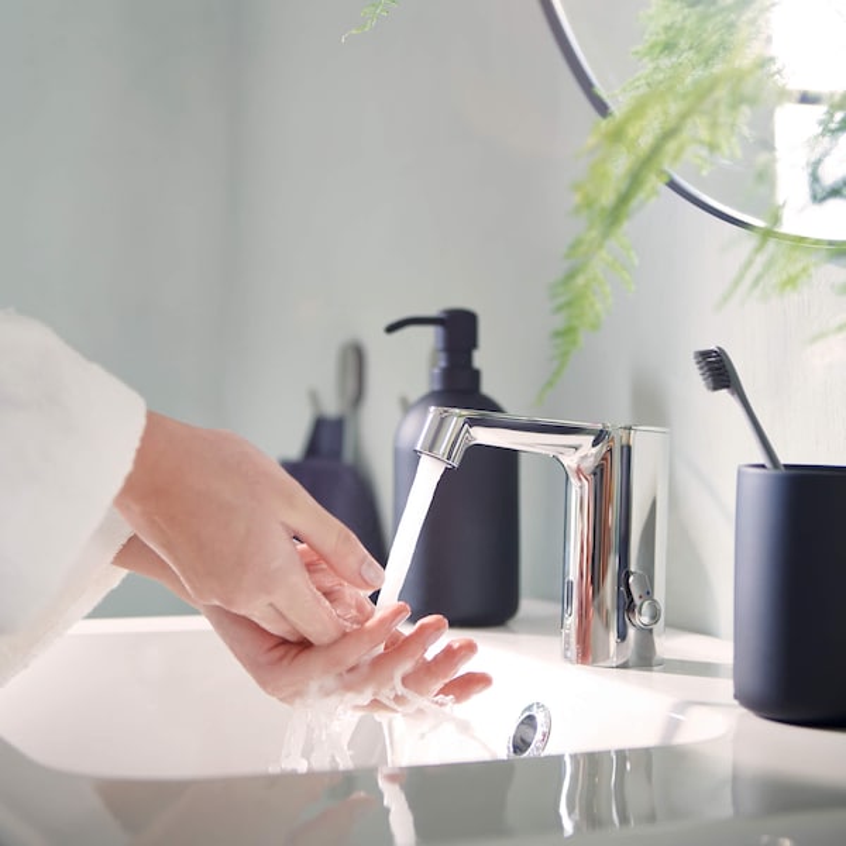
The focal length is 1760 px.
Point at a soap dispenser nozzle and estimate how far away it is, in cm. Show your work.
Pixel: (450, 347)
Endpoints: (434, 315), (470, 391)
Apparent size = sqrt((470 - 434)^2 + (391 - 315)^2) = 84 px
Actual size: about 5.1 cm
Distance = focal length * actual size / apparent size = 1760 * 5.1 / 84 = 106.9 cm
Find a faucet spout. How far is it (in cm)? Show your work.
Pixel: (591, 522)
Endpoints: (526, 418), (659, 663)
Apparent size = sqrt((659 - 526)^2 + (663 - 418)^2) = 279 px
Actual size: about 14.6 cm
Distance = focal length * actual size / apparent size = 1760 * 14.6 / 279 = 92.1 cm
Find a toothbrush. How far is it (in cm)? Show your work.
Pixel: (732, 384)
Endpoints: (704, 350), (783, 468)
Apparent size = sqrt((783 - 704)^2 + (468 - 350)^2) = 142 px
Actual size: about 6.8 cm
Distance = focal length * actual size / apparent size = 1760 * 6.8 / 142 = 84.3 cm
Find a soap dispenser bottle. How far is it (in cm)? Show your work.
Pixel: (461, 495)
Endpoints: (444, 312), (473, 625)
Apparent size = sqrt((473 - 444)^2 + (625 - 312)^2) = 314 px
Actual size: about 18.8 cm
Distance = focal length * actual size / apparent size = 1760 * 18.8 / 314 = 105.4 cm
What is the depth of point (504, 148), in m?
1.19
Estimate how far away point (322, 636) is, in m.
0.84
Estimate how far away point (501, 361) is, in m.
1.21
